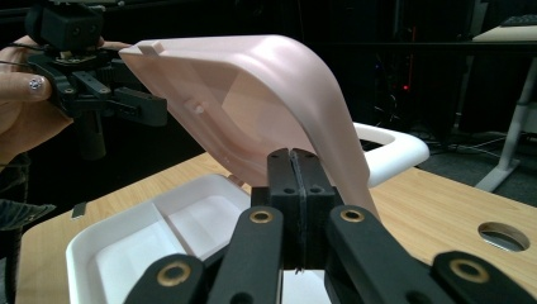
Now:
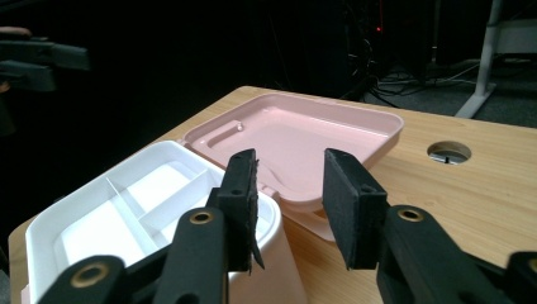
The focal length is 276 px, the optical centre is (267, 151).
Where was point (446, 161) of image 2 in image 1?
[498, 245]
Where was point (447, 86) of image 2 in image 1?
[469, 154]
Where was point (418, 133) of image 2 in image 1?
[466, 208]
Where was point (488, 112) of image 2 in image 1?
[510, 187]
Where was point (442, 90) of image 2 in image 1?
[463, 157]
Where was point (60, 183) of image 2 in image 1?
[73, 183]
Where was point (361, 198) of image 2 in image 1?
on the gripper
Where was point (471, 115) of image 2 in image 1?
[493, 189]
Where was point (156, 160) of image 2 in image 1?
[202, 191]
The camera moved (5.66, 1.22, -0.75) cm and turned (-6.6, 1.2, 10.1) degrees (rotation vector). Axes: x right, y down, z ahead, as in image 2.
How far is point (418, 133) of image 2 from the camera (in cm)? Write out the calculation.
Same point in image 1: (466, 208)
Lens distortion: small
With the camera's turn undone = (466, 208) rotated by (6.6, -1.2, -10.1) degrees = (459, 141)
Parallax in x = 459 - 418 = 41 px
Pixels from centre = 459 - 267 = 192 px
Depth = (focal length · move right - pixels from centre · move ahead) / parallax = (276 · 5.66 - 192 · (-0.75)) / 41 = (1562.16 - (-144)) / 41 = 1706.16 / 41 = 41.6 cm
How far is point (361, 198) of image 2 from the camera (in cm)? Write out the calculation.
Same point in image 1: it moves with the camera, so can't triangulate
Depth ≈ 6.9 cm
